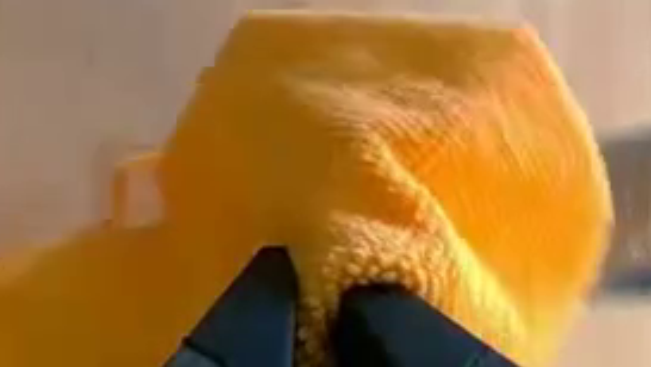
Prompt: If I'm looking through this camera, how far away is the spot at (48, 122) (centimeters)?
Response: 27.0 cm.

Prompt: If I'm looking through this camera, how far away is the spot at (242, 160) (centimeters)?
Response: 11.5 cm.

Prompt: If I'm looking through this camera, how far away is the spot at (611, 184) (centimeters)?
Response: 29.8 cm.

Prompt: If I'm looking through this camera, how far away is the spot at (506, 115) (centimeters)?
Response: 11.9 cm.

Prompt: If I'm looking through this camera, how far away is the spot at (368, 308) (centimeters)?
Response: 8.5 cm.

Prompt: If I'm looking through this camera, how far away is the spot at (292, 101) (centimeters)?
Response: 11.2 cm.

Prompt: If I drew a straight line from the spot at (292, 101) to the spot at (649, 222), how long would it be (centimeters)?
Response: 20.8 cm.

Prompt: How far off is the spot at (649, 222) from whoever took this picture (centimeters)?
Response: 28.1 cm.

